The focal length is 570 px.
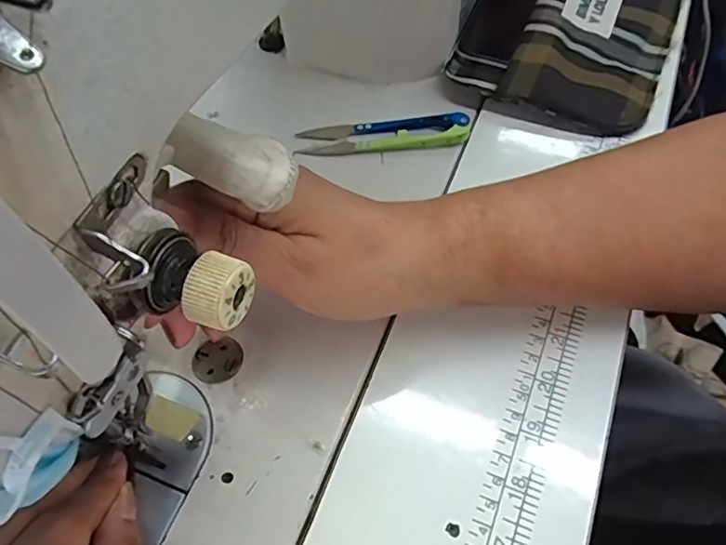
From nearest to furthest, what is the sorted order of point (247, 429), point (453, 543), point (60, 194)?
point (60, 194) → point (453, 543) → point (247, 429)

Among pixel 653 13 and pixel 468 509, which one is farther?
pixel 653 13

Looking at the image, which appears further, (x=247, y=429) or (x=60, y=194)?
(x=247, y=429)

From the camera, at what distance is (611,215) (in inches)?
9.25

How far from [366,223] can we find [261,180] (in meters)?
0.06

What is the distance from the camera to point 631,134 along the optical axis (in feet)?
1.07

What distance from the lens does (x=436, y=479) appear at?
24.0 centimetres

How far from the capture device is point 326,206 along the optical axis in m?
0.21

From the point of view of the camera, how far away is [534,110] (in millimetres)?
336

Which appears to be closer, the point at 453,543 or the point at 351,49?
the point at 453,543

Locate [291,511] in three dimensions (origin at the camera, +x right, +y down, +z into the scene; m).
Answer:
(-0.030, 0.101, 0.240)

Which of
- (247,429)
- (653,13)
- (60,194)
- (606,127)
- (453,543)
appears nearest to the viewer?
(60,194)

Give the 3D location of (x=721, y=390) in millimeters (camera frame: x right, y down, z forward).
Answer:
(469, 154, 742)

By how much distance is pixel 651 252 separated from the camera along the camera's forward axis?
0.782 feet

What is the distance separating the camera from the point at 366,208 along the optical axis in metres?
0.22

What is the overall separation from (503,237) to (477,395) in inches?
2.95

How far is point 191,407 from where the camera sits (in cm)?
26.5

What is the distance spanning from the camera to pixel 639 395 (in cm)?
46.1

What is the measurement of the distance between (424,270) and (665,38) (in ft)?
0.88

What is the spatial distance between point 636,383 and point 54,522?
42.5 centimetres

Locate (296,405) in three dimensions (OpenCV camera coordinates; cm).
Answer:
(-3.1, 6.1, 26.2)

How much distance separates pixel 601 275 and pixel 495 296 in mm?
45
